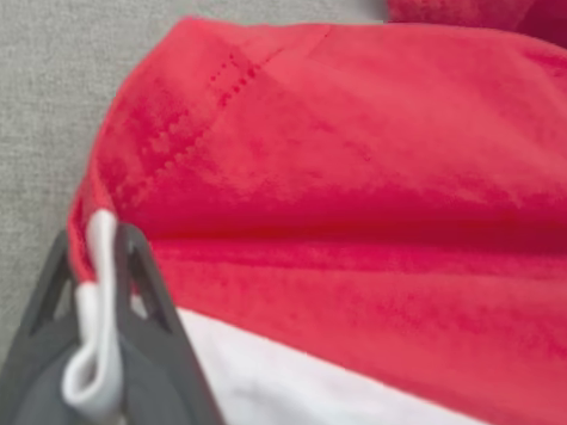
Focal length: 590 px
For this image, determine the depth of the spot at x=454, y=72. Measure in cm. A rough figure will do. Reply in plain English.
The camera is 17 cm from the spot at x=454, y=72.
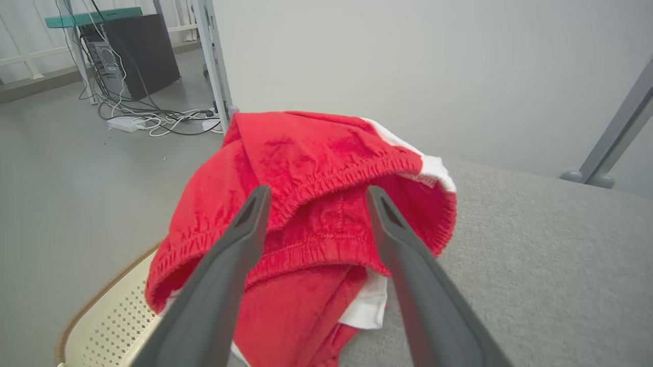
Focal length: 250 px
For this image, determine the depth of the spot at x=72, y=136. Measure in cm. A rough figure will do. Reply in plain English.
The camera is 131 cm from the spot at x=72, y=136.
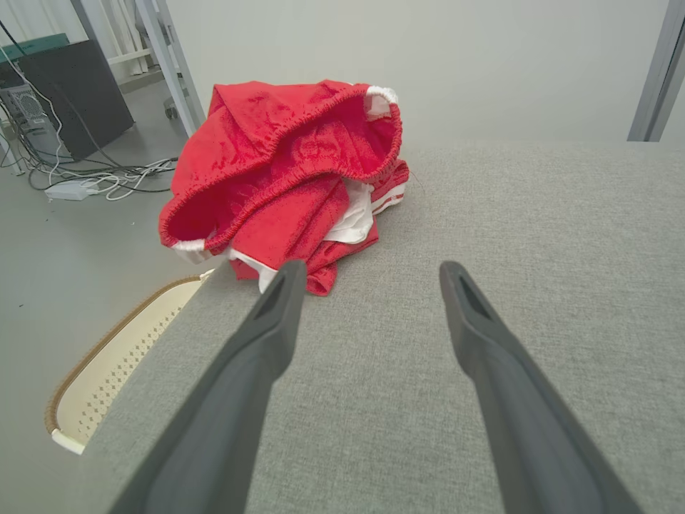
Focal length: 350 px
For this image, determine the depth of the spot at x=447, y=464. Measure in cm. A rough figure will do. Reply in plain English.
The camera is 16 cm from the spot at x=447, y=464.
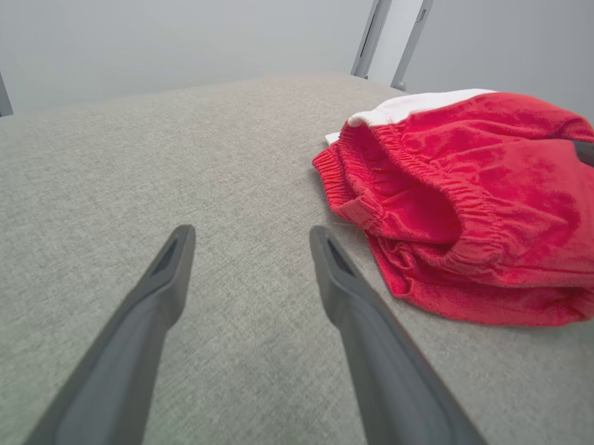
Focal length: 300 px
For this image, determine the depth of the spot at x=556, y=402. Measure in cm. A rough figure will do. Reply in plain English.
The camera is 15 cm from the spot at x=556, y=402.
